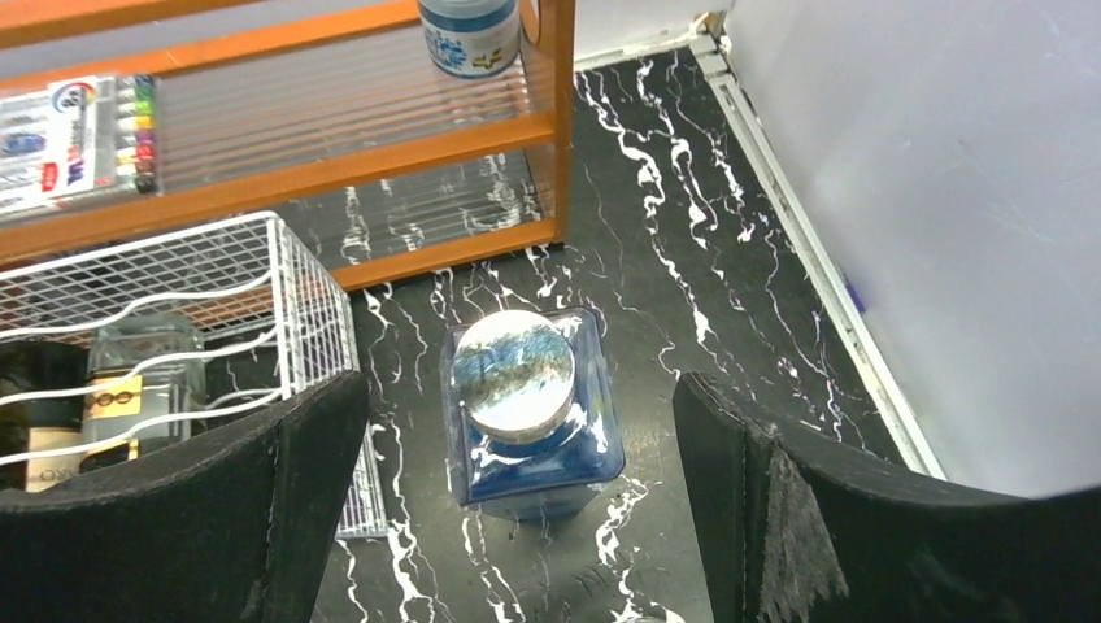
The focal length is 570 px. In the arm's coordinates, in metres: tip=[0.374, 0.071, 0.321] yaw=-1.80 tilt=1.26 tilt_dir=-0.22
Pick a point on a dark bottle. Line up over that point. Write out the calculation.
Dark bottle: pixel (529, 414)
Going straight down, the gripper lands at: (521, 383)
Gap right in the picture ≈ 0.002 m
Gap up in the picture ≈ -0.009 m
Picture right, in the arm's axes = (cos(yaw), sin(yaw)) = (cos(-1.80), sin(-1.80)) = (-0.227, -0.974)
Picture up, in the arm's axes = (-sin(yaw), cos(yaw)) = (0.974, -0.227)
Move = gap right × picture right + gap up × picture up = 0.002 × (-0.227, -0.974) + (-0.009) × (0.974, -0.227) = (-0.009, 0.000) m
Goal = tip + move = (0.374, 0.071) + (-0.009, 0.000) = (0.365, 0.071) m
Length of the move = √((-0.009)² + 0.000²) = 0.009 m
Lined up before the move (within 0.02 m)? 0.009 < 0.02, so yes
